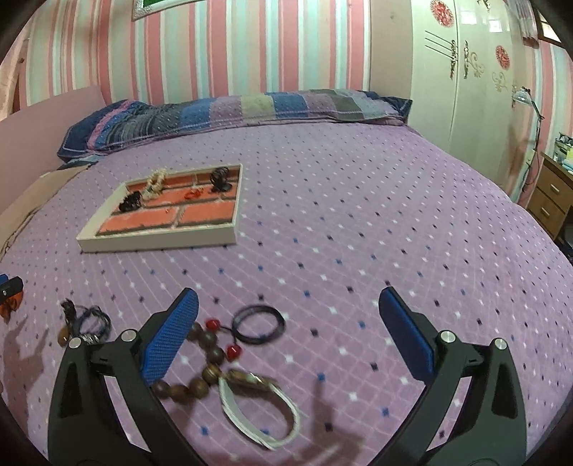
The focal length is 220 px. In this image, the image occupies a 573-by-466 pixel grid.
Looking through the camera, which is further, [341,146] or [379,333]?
[341,146]

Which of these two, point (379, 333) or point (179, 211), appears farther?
point (179, 211)

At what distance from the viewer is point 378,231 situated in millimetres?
346

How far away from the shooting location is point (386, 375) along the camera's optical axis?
0.17 metres

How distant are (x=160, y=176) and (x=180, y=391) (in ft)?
1.45

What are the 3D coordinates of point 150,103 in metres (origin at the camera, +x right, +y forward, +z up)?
(-1.105, 1.319, 1.045)

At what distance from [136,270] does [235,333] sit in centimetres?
19.2

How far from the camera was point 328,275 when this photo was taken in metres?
0.28

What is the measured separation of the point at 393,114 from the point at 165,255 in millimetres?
1328

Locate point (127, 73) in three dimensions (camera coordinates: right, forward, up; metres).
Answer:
(-1.314, 1.095, 1.302)

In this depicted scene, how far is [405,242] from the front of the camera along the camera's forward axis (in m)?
0.32

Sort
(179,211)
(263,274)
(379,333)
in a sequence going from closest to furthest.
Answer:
1. (379,333)
2. (263,274)
3. (179,211)

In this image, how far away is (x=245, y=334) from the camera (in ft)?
0.69

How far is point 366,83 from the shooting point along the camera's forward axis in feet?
4.68

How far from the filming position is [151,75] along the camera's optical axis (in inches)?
46.40

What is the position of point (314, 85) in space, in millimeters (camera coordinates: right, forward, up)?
(219, 1434, 1137)

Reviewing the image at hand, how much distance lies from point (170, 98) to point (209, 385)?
1.88 metres

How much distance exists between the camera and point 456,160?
684mm

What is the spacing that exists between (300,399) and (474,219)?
492 mm

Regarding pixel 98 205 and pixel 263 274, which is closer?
pixel 263 274

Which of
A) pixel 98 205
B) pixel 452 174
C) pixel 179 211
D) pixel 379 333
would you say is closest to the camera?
pixel 379 333

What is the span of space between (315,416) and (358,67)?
6.505ft

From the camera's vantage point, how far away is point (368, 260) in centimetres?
29.5
